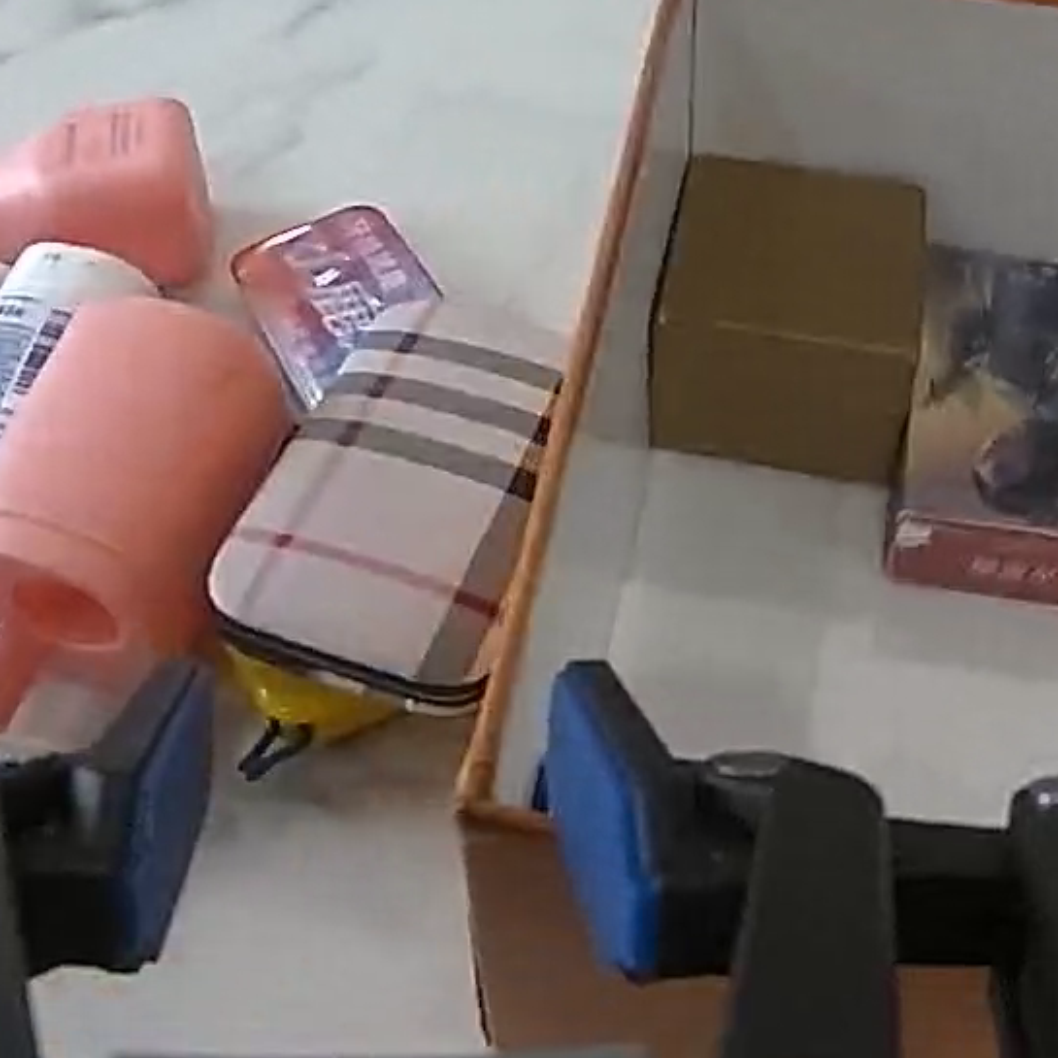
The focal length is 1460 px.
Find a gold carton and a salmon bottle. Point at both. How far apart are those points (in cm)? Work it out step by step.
Gold carton: pixel (787, 317), depth ≈ 30.9 cm
Salmon bottle: pixel (107, 501), depth ≈ 29.2 cm
Difference across the image ≈ 14.9 cm
Depth difference = 30.9 - 29.2 = 1.7 cm
Total distance = √(difference across the image² + depth difference²) = √(14.9² + 1.7²) = 15.0 cm
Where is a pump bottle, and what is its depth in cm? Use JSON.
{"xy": [59, 200], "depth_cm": 38.4}
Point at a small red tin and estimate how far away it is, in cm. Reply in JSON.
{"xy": [340, 288], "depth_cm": 38.1}
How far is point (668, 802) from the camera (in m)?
0.10
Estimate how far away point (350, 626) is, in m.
0.27
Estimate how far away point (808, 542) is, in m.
0.32
